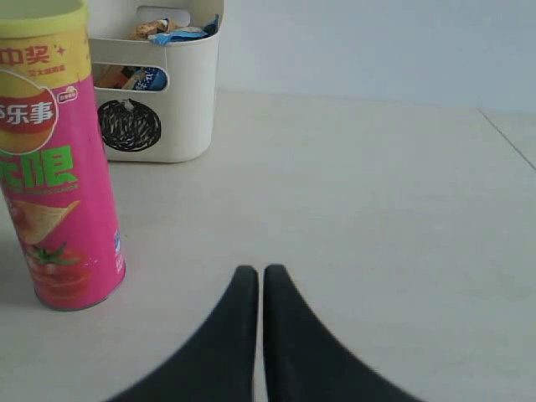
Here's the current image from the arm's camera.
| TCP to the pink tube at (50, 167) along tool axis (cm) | 13 |
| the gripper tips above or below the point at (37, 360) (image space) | above |
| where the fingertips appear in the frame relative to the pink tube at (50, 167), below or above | below |
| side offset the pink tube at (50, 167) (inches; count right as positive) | -5 |
